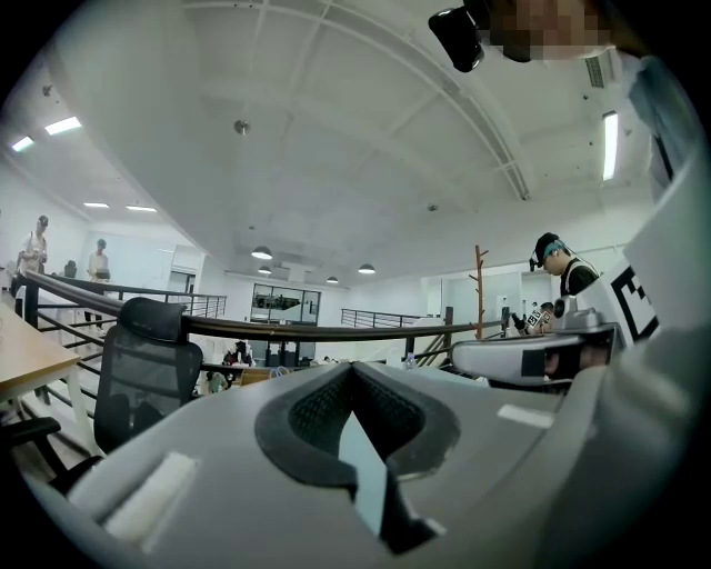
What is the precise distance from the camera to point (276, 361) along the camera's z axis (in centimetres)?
688.4

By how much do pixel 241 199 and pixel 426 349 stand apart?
5336mm

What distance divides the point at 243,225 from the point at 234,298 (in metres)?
2.911

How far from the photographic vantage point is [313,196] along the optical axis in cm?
340.7

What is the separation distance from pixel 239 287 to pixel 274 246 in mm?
2136

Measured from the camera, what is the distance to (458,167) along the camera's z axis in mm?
2364

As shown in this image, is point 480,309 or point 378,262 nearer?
point 480,309

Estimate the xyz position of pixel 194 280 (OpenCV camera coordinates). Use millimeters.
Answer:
(-4145, -6, 3545)

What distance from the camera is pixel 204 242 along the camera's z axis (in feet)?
10.735

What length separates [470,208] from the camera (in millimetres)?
3313

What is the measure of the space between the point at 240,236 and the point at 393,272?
16.505ft

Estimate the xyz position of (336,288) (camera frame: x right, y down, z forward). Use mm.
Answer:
(-596, 310, 6881)

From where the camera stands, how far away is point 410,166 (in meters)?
2.556

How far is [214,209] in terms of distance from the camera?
305.0 centimetres

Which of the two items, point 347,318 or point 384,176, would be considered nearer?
point 384,176

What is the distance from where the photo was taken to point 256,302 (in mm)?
5831

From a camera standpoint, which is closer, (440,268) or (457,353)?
(457,353)
